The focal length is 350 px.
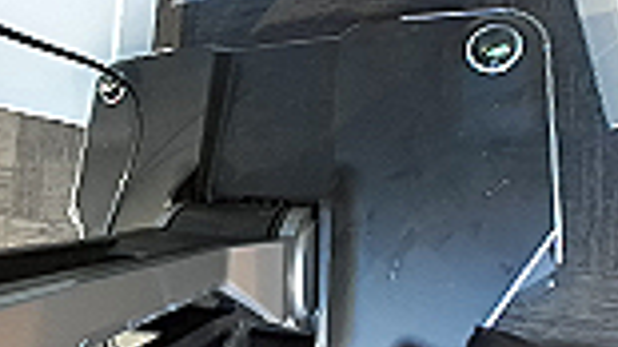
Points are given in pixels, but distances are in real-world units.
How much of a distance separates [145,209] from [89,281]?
0.368 m

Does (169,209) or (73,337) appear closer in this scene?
(73,337)

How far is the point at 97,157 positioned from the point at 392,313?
48.5cm

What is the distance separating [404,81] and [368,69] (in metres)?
0.047

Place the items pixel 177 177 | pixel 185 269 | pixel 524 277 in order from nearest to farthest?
pixel 185 269
pixel 524 277
pixel 177 177

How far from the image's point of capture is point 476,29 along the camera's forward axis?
39.6 cm

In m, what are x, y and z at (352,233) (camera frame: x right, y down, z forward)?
(0.049, 0.068, 0.395)

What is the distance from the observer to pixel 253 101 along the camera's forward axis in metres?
0.512

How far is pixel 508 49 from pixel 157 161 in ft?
1.518

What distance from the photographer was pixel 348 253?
0.391 meters

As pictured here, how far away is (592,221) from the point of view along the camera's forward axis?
23.02 inches

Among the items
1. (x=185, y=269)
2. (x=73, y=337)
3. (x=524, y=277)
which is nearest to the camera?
(x=73, y=337)

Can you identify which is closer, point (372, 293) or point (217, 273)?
point (217, 273)

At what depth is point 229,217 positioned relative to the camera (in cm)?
36.3

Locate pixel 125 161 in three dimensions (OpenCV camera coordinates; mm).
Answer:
(-278, -18, 518)

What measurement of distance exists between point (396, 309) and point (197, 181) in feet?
0.977

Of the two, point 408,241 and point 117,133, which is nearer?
point 408,241

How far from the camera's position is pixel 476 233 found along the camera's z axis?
14.27 inches

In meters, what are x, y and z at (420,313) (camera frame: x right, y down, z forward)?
(0.115, 0.145, 0.363)

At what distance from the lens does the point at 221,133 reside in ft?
1.662

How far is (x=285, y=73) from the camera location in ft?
1.677

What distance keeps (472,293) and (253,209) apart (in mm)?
239

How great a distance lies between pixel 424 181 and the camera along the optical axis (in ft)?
1.267
